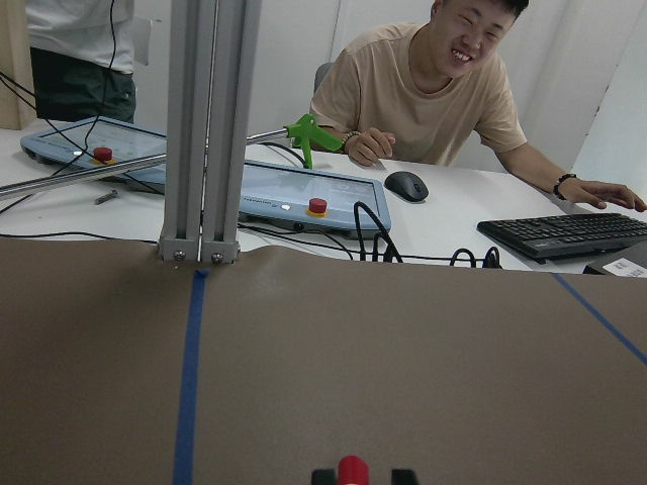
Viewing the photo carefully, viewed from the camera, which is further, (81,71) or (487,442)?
(81,71)

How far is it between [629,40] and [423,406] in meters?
2.011

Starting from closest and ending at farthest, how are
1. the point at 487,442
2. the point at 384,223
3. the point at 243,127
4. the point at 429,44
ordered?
1. the point at 487,442
2. the point at 243,127
3. the point at 384,223
4. the point at 429,44

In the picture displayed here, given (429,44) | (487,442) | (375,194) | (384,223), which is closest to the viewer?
(487,442)

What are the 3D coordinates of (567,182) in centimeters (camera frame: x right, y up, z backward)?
(58.6, 14.1, -112.0)

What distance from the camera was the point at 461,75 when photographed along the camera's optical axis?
3.585 feet

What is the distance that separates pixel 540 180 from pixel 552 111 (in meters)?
1.091

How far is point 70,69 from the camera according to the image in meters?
1.217

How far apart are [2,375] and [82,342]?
0.161 ft

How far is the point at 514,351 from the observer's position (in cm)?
40.3

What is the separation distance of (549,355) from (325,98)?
945 millimetres

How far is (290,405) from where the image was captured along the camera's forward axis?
306 millimetres

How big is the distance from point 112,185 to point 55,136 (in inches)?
7.12

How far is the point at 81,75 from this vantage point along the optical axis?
1227mm

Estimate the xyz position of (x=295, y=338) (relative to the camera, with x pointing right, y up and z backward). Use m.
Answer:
(-0.022, -0.077, -0.365)

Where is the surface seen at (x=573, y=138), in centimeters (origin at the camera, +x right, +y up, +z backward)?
(106.6, 43.5, -198.8)

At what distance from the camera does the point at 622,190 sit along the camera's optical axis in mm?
1015

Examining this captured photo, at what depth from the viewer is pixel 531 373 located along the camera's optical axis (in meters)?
0.381

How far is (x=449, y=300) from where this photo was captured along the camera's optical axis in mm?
456

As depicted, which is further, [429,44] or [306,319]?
[429,44]

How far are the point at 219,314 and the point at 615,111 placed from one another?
207.7 centimetres

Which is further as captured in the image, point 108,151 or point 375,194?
point 375,194

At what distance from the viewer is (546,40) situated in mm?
2118
